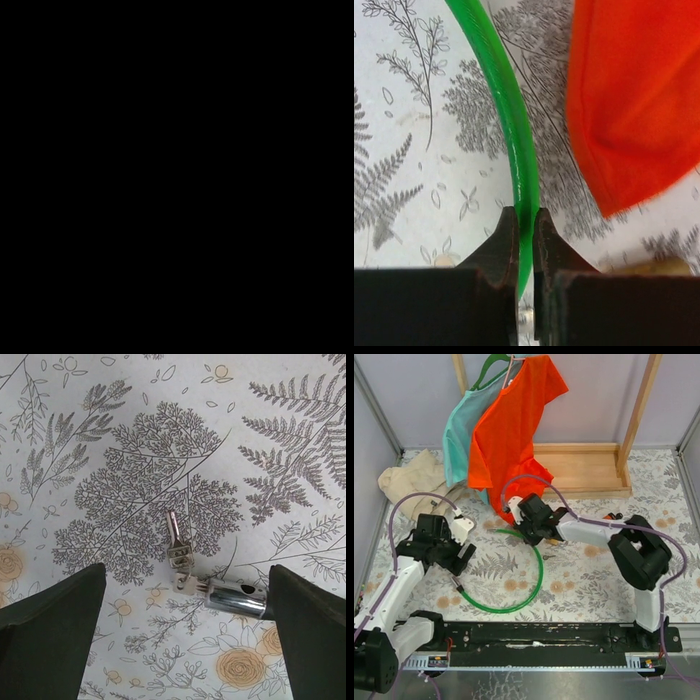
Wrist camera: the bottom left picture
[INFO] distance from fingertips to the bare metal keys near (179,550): 3 inches
